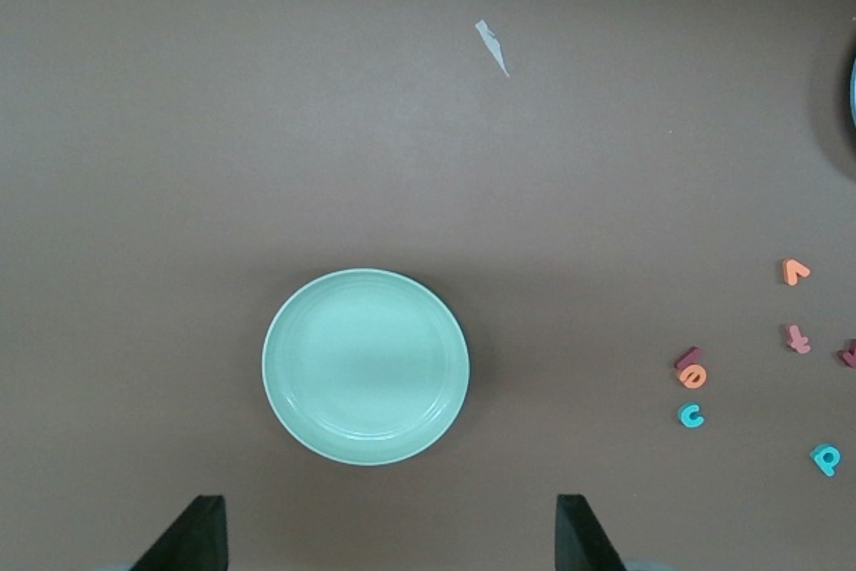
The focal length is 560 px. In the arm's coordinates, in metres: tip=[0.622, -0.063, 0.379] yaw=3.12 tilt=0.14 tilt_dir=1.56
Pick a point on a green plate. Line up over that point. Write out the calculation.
Green plate: pixel (363, 348)
Spot straight below the gripper: (416, 269)
Offset right in the image ≈ -0.053 m
Offset up in the image ≈ -0.076 m
Image right, in the arm's axes = (cos(yaw), sin(yaw)) = (cos(3.12), sin(3.12)) = (-1.000, 0.022)
Image up, in the arm's axes = (-sin(yaw), cos(yaw)) = (-0.022, -1.000)
Move = offset right × image right + offset up × image up = -0.053 × (-1.000, 0.022) + (-0.076) × (-0.022, -1.000) = (0.055, 0.075) m
Goal = tip + move = (0.622, -0.063) + (0.055, 0.075) = (0.677, 0.012) m
Length of the move = √(0.055² + 0.075²) = 0.093 m
Lined up before the move (within 0.02 m)? 0.093 ≥ 0.02, so no
